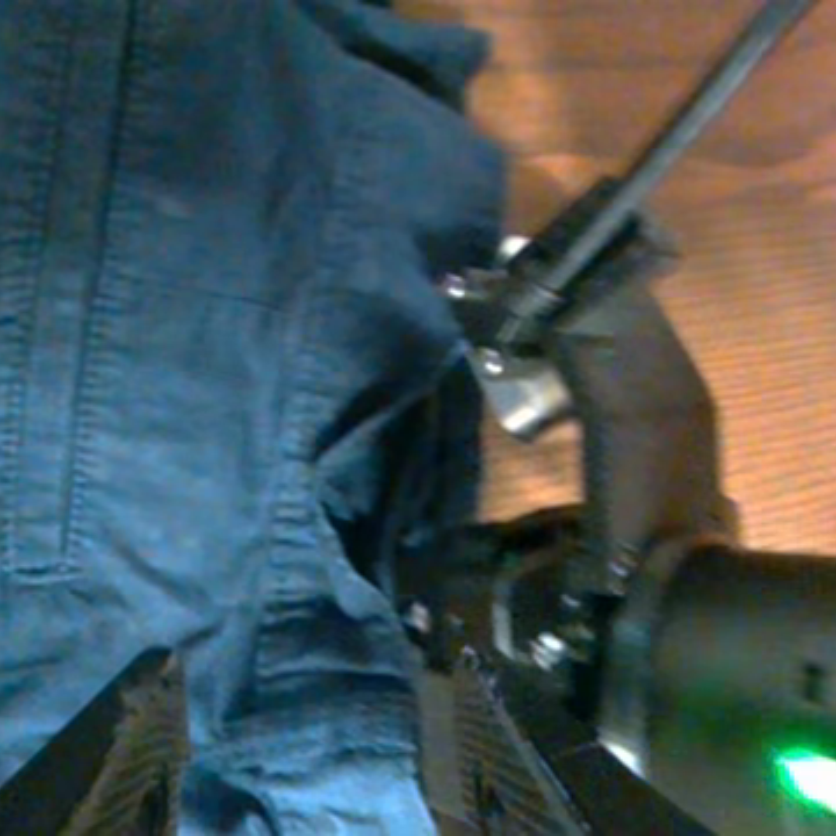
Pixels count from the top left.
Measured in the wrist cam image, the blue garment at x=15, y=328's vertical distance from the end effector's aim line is 0.5 centimetres up.
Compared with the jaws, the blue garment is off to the left.
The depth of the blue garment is 20.3 centimetres.
